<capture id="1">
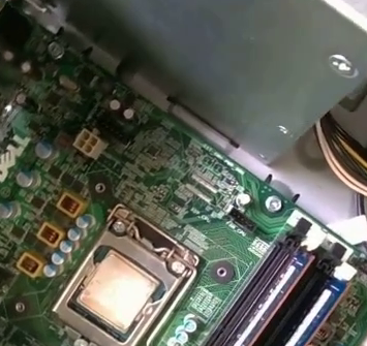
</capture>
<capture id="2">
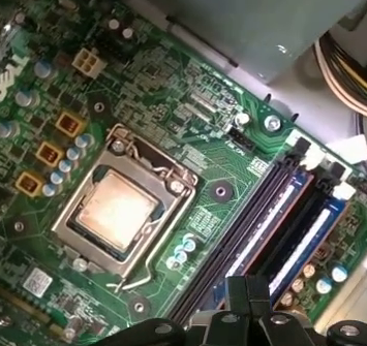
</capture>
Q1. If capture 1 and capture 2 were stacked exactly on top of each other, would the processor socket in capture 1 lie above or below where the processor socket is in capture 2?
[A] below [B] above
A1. [A]

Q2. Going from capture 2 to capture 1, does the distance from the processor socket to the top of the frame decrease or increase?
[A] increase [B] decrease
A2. [A]

